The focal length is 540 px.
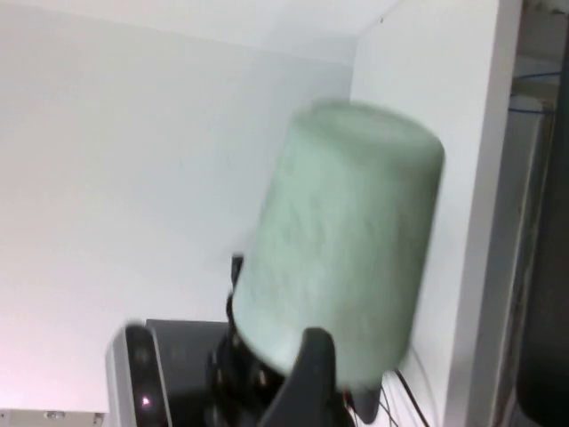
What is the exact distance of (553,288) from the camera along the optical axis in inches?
23.72

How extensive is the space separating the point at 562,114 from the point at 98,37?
3.100ft

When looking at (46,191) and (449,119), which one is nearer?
(449,119)

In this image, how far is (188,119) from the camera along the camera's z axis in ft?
4.079

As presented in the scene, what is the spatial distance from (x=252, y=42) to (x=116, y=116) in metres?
0.354

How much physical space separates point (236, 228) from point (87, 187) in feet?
1.145

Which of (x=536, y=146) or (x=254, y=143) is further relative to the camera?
(x=254, y=143)

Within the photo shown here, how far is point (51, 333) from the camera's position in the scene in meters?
1.233

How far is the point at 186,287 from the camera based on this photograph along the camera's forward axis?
128.7 cm

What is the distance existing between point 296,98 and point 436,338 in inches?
28.09

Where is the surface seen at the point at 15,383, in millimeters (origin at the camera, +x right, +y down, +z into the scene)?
(-596, 372, 1233)

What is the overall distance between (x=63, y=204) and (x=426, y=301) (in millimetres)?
810

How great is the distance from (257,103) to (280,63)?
4.35 inches

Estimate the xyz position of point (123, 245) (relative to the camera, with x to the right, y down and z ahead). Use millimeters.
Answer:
(-355, 56, 1240)

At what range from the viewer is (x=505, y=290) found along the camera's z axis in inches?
31.66

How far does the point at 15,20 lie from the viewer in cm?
113.4

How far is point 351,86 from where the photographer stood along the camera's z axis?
129.0cm

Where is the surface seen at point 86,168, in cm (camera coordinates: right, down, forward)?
(-42.4, -11.6, 120.1)

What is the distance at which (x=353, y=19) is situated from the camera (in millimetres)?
1131

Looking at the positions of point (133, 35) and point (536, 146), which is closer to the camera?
point (536, 146)

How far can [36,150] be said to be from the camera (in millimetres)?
1174
